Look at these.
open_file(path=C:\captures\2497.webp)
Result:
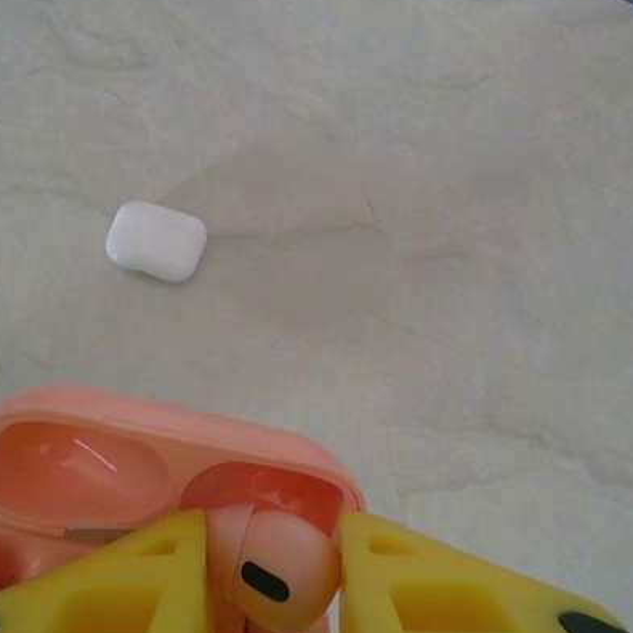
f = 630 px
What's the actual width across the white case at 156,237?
Around 5.9 centimetres across.

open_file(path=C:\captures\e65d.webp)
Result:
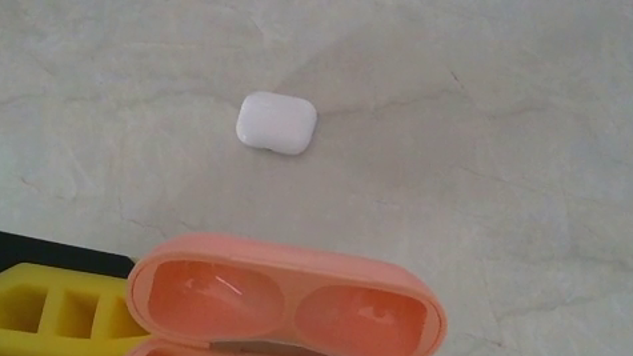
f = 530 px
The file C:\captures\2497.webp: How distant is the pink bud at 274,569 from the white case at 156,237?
I get 32.4 centimetres.

